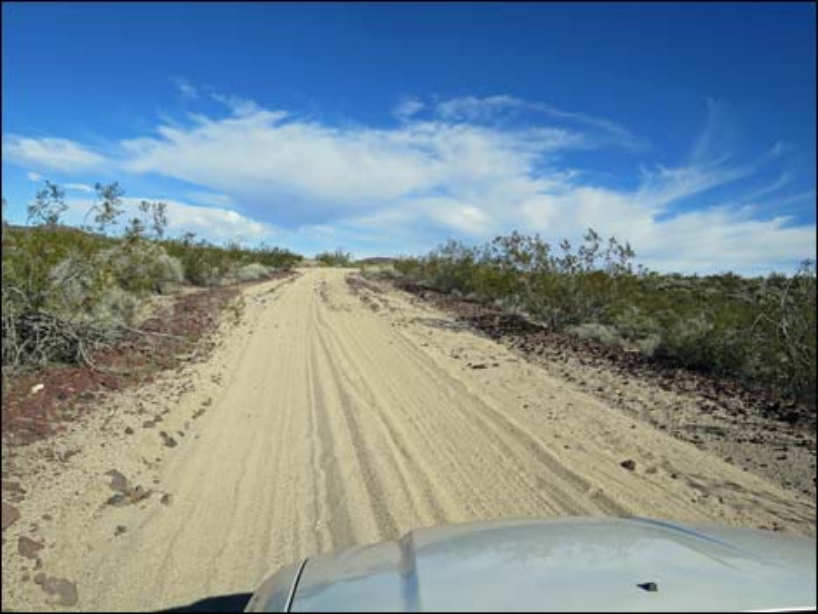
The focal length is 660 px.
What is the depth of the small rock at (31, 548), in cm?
442.6
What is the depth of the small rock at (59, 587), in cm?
394.8
